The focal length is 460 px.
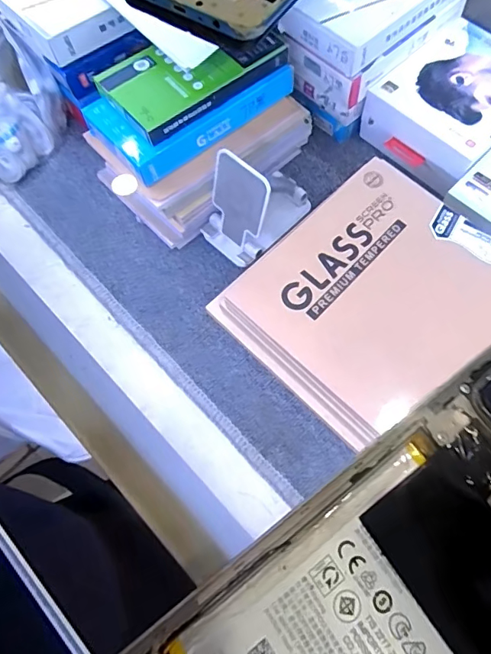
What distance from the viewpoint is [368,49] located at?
1.375 feet

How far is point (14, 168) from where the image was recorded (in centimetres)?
51.4

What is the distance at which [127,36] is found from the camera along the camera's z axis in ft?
1.504

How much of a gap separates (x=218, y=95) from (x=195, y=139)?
1.86 inches

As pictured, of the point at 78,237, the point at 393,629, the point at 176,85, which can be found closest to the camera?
the point at 393,629

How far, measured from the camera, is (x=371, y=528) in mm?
128

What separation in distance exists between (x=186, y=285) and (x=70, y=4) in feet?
0.957

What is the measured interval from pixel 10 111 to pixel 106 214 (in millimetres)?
145

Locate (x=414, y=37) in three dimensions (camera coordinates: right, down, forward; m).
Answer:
(0.184, -0.317, 0.457)

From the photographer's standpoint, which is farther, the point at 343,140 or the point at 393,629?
the point at 343,140

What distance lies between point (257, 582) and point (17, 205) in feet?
1.650

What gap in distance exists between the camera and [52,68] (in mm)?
470

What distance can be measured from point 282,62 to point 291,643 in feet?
1.594

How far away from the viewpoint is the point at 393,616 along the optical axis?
4.77 inches

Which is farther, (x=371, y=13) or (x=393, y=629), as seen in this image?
(x=371, y=13)

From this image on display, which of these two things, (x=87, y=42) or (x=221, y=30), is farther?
(x=87, y=42)

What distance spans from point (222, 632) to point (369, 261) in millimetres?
312

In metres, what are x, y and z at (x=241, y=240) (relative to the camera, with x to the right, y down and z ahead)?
(-0.001, -0.089, 0.458)

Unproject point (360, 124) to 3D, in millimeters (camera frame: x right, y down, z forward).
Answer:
(134, -236, 501)

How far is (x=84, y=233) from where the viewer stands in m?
0.503

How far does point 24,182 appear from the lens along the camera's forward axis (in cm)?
52.5

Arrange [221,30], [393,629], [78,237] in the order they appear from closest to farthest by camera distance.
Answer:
[393,629] < [221,30] < [78,237]

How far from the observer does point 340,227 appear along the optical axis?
1.288 feet
